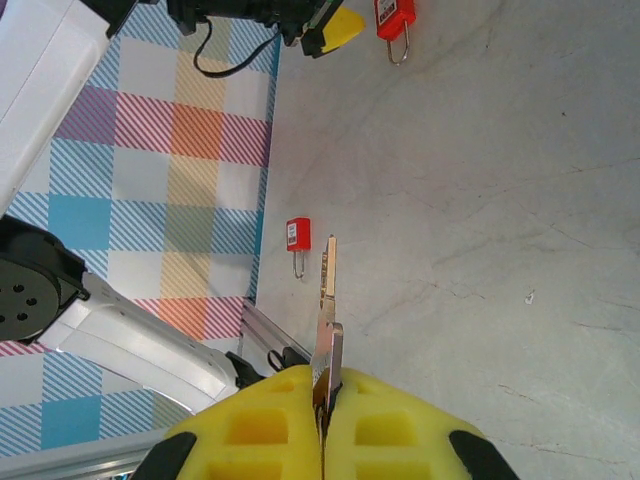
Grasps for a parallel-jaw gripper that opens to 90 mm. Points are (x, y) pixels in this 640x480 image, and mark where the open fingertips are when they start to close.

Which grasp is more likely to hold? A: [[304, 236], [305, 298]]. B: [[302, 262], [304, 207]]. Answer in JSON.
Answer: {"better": "B", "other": "finger_hits_object"}

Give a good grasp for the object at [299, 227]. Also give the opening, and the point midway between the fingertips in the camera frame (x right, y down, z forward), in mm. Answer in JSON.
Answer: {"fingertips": [[299, 206], [301, 265]], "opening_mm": 88, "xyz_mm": [-22, -8, 578]}

